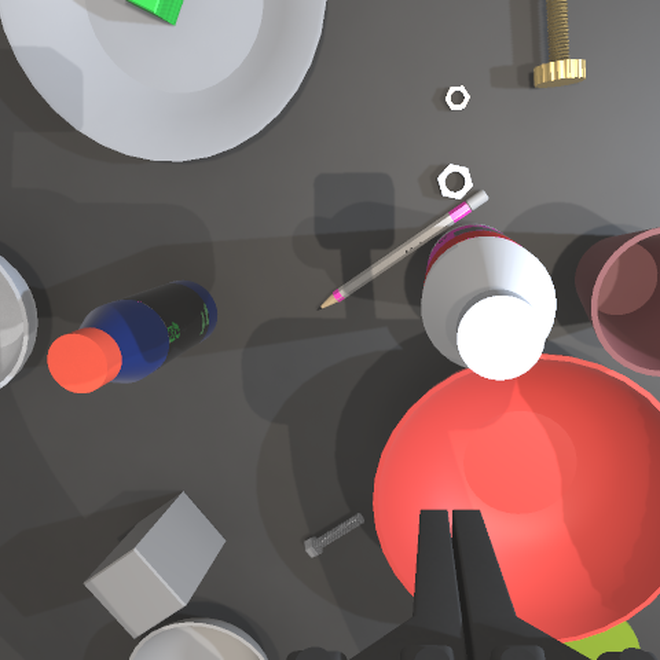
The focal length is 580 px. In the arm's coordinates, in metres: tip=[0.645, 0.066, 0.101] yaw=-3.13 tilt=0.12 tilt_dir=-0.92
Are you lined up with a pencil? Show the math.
Pencil: pixel (406, 248)
Spot straight below the gripper: (444, 345)
Offset right in the image: about -0.024 m
Offset up in the image: about 0.028 m
Image right, in the arm's axes = (cos(yaw), sin(yaw)) = (cos(-3.13), sin(-3.13)) = (-1.000, -0.012)
Image up, in the arm's axes = (-sin(yaw), cos(yaw)) = (0.012, -1.000)
Move = offset right * image right + offset up * image up = -0.024 * (-1.000, -0.012) + 0.028 * (0.012, -1.000) = (0.024, -0.028) m
Goal = tip + move = (0.645, 0.066) + (0.024, -0.028) = (0.669, 0.038) m
Length of the move = sqrt(0.024^2 + (-0.028)^2) = 0.037 m
Lined up (within 0.02 m)? 0.037 >= 0.02, so no
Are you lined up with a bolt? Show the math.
Bolt: pixel (557, 51)
Spot straight below the gripper: (444, 345)
Offset right in the image: about 0.062 m
Offset up in the image: about 0.140 m
Image right, in the arm's axes = (cos(yaw), sin(yaw)) = (cos(-3.13), sin(-3.13)) = (-1.000, -0.012)
Image up, in the arm's axes = (-sin(yaw), cos(yaw)) = (0.012, -1.000)
Move = offset right * image right + offset up * image up = 0.062 * (-1.000, -0.012) + 0.140 * (0.012, -1.000) = (-0.060, -0.141) m
Goal = tip + move = (0.645, 0.066) + (-0.060, -0.141) = (0.585, -0.075) m
Length of the move = sqrt((-0.060)^2 + (-0.141)^2) = 0.153 m
Lined up (within 0.02 m)? 0.153 >= 0.02, so no
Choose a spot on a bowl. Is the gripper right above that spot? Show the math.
Bowl: pixel (547, 488)
Spot straight below the gripper: (444, 345)
Offset right in the image: about 0.075 m
Offset up in the image: about -0.138 m
Image right, in the arm's axes = (cos(yaw), sin(yaw)) = (cos(-3.13), sin(-3.13)) = (-1.000, -0.012)
Image up, in the arm's axes = (-sin(yaw), cos(yaw)) = (0.012, -1.000)
Move = offset right * image right + offset up * image up = 0.075 * (-1.000, -0.012) + (-0.138) * (0.012, -1.000) = (-0.077, 0.137) m
Goal = tip + move = (0.645, 0.066) + (-0.077, 0.137) = (0.568, 0.203) m
Length of the move = sqrt((-0.077)^2 + 0.137^2) = 0.157 m
Lined up (within 0.02 m)? 0.157 >= 0.02, so no
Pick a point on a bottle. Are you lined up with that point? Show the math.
Bottle: pixel (491, 316)
Spot straight below the gripper: (444, 345)
Offset right in the image: about 0.015 m
Offset up in the image: about 0.022 m
Image right, in the arm's axes = (cos(yaw), sin(yaw)) = (cos(-3.13), sin(-3.13)) = (-1.000, -0.012)
Image up, in the arm's axes = (-sin(yaw), cos(yaw)) = (0.012, -1.000)
Move = offset right * image right + offset up * image up = 0.015 * (-1.000, -0.012) + 0.022 * (0.012, -1.000) = (-0.015, -0.022) m
Goal = tip + move = (0.645, 0.066) + (-0.015, -0.022) = (0.630, 0.044) m
Length of the move = sqrt((-0.015)^2 + (-0.022)^2) = 0.027 m
Lined up (within 0.02 m)? 0.027 >= 0.02, so no
